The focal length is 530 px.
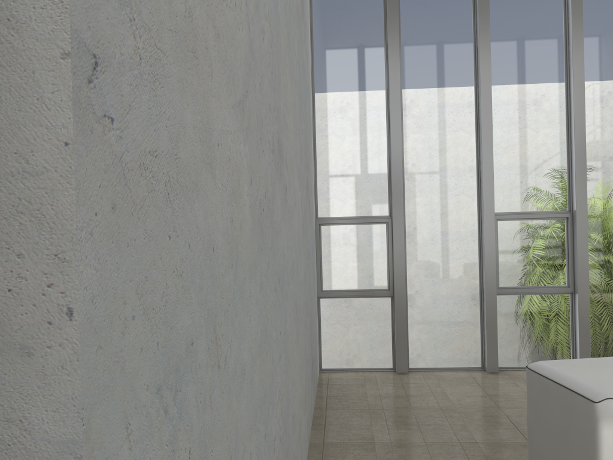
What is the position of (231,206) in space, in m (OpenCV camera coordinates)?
(-0.18, -0.06, 1.29)

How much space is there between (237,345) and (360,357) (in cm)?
447

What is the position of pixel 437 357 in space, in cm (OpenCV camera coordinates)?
(137, 133, 554)

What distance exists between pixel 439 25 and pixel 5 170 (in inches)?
222

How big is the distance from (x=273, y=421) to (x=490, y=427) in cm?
264

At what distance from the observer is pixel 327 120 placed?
5.59 m

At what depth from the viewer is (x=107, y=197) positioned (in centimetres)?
60

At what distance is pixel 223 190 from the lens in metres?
1.20

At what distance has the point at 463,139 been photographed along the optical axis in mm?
5509

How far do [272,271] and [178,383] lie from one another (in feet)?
3.85

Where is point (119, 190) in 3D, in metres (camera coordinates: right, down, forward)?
(-0.22, -0.05, 0.63)

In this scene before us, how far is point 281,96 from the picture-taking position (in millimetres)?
2486

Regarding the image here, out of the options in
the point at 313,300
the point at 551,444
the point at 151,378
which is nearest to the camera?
the point at 151,378

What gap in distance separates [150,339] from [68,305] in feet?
0.69

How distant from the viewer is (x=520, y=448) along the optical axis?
11.8 feet

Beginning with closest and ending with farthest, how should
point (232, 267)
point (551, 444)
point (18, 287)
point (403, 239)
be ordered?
point (18, 287) → point (232, 267) → point (551, 444) → point (403, 239)

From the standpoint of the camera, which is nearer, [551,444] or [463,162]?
[551,444]

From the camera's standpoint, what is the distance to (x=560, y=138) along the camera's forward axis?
17.9 feet

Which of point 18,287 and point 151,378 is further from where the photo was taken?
point 151,378

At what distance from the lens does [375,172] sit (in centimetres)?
557

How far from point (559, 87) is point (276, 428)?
4.90 m

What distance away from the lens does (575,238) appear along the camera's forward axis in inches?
211

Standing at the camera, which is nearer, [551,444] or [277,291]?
[277,291]
